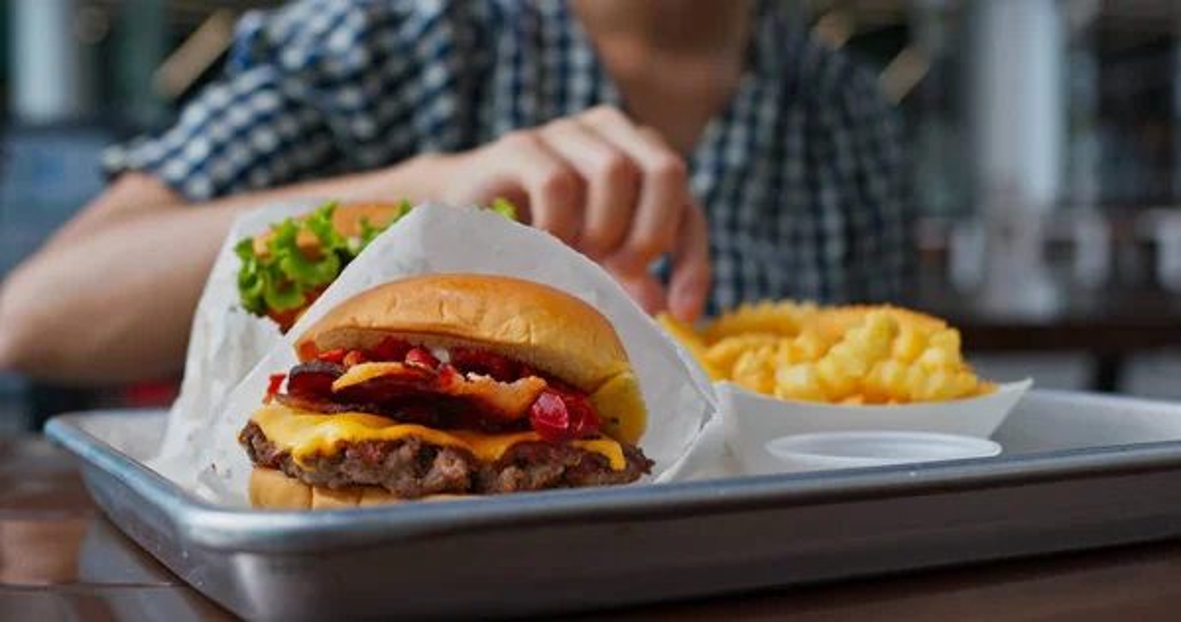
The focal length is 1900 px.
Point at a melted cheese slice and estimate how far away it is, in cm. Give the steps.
Location: (376, 428)
Opposite edges: (254, 420), (621, 451)
Apparent size = √((621 - 254)² + (451 - 420)²) = 368 px
Physical size ≈ 9.6 cm
Distance = focal length · physical size / apparent size = 1900 · 9.6 / 368 = 49.6 cm
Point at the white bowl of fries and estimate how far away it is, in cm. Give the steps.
Location: (839, 376)
Opposite edges: (662, 321), (1028, 388)
Apparent size = √((1028 - 662)² + (388 - 321)²) = 372 px
Physical size ≈ 12.2 cm
Distance = focal length · physical size / apparent size = 1900 · 12.2 / 372 = 62.3 cm
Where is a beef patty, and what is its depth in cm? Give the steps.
Location: (447, 465)
Opposite edges: (250, 457), (648, 469)
Apparent size = √((648 - 250)² + (469 - 457)²) = 398 px
Physical size ≈ 10.2 cm
Distance = focal length · physical size / apparent size = 1900 · 10.2 / 398 = 48.7 cm
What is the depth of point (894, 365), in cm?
62.3
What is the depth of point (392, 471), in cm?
48.3
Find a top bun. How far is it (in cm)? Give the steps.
Location: (497, 329)
Opposite edges: (343, 302), (630, 365)
Apparent size = √((630 - 343)² + (365 - 302)²) = 294 px
Physical size ≈ 8.1 cm
Distance = focal length · physical size / apparent size = 1900 · 8.1 / 294 = 52.3 cm
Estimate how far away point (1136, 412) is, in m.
0.617
